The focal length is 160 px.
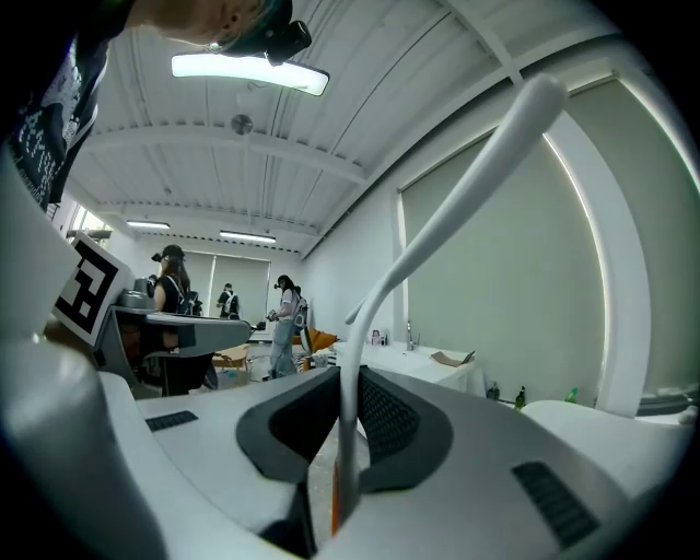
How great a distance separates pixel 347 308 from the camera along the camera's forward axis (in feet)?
7.920

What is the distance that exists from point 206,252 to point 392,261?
17.018 feet

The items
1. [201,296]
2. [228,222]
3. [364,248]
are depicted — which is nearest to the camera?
[364,248]

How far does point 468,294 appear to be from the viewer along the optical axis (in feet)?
3.677

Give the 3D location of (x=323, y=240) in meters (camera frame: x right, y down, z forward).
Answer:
(-0.663, -0.981, 3.892)

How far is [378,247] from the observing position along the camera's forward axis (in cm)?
194.0

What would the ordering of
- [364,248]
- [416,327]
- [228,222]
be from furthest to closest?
[228,222], [364,248], [416,327]

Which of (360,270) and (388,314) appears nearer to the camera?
(388,314)

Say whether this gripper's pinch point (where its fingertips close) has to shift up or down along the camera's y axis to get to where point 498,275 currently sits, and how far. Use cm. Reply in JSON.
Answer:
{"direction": "up", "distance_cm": 9.2}

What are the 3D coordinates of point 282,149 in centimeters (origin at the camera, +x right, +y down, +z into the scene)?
(-76.0, -147.1, 148.4)

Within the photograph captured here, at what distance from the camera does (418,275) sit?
158.7 centimetres

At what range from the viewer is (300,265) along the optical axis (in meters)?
5.249

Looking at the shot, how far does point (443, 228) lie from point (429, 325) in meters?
1.552

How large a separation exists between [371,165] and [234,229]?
3.560 metres

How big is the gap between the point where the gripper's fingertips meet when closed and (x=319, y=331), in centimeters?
290.1

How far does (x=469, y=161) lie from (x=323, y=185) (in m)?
1.985

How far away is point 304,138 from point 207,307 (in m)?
4.805

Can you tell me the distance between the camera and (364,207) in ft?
7.707

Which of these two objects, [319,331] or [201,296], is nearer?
[319,331]

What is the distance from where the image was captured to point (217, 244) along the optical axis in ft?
13.411

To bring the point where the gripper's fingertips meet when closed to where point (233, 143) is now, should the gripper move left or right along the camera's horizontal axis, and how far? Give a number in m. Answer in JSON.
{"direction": "left", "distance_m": 1.276}

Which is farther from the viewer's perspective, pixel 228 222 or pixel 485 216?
pixel 228 222

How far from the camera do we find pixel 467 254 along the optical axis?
116.0 centimetres

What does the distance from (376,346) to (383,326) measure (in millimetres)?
200

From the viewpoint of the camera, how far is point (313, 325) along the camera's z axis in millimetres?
3704

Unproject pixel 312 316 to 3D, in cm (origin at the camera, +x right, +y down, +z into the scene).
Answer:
(-92.7, 87.0, 388.0)

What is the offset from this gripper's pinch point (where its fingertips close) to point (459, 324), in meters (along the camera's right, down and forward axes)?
(0.872, 0.293, 1.041)
